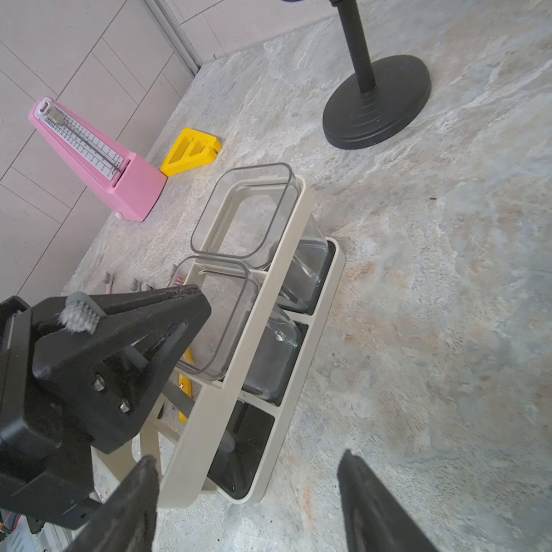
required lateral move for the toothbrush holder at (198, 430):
Left
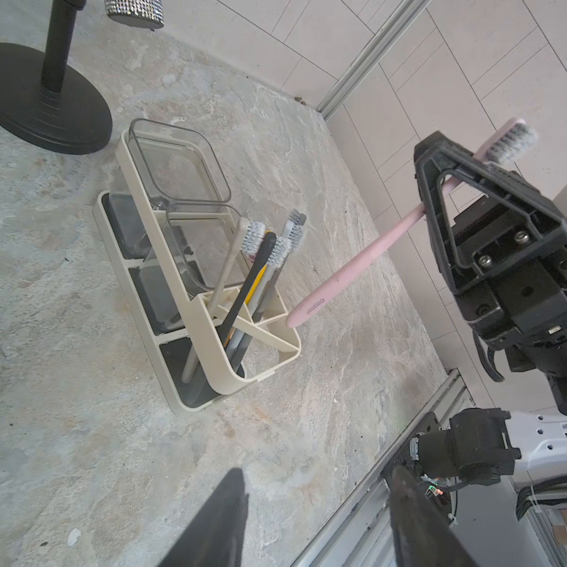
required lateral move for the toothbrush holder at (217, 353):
Left
